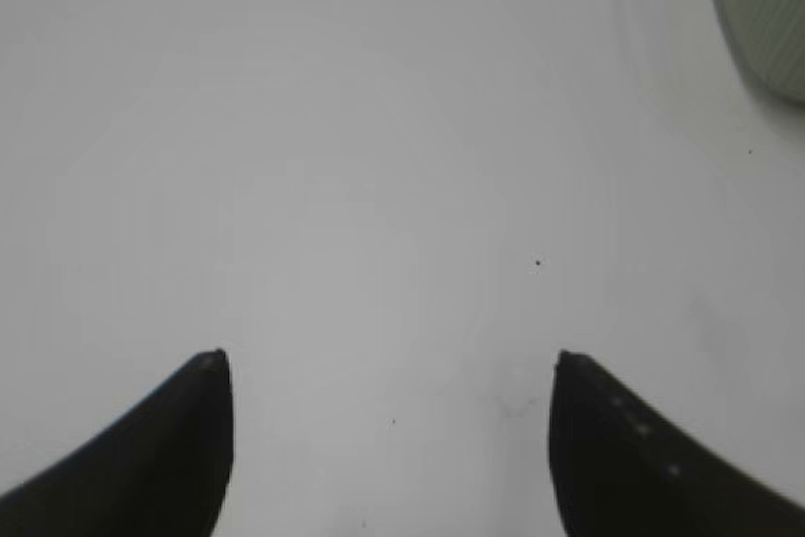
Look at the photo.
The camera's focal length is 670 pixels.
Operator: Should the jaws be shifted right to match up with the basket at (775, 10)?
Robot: Yes.
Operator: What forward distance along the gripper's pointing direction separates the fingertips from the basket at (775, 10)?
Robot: 11.2 inches.
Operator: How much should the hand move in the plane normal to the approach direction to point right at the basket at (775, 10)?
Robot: Right by 8.3 inches / up by 2.0 inches.
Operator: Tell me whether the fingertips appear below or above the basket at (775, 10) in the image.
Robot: Below.
